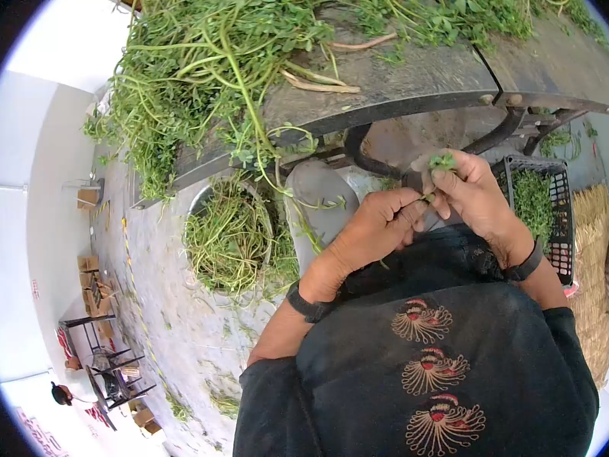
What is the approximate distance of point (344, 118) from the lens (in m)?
0.269

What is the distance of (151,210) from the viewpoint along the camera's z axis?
1.491 meters

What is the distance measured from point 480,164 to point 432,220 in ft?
0.677

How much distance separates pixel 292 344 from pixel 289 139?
10.63 inches

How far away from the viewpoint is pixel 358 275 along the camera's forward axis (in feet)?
1.054

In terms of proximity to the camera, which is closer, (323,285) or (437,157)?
(437,157)

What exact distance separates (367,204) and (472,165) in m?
0.126

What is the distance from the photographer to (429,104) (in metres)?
0.236

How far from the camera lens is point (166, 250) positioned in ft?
4.760

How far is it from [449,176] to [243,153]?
249 mm

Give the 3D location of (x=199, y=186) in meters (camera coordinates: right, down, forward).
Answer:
(-0.652, -0.263, 1.339)

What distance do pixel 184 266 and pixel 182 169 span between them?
1194 mm

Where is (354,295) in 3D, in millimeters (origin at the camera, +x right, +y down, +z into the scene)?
(63, 86, 285)

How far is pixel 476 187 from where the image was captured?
0.190m

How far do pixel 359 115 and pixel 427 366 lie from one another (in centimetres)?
29.2

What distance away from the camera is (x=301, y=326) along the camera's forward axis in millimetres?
271

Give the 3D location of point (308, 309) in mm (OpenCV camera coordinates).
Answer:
(4, 98, 272)

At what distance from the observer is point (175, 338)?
143.9 cm

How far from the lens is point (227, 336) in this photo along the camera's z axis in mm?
1219
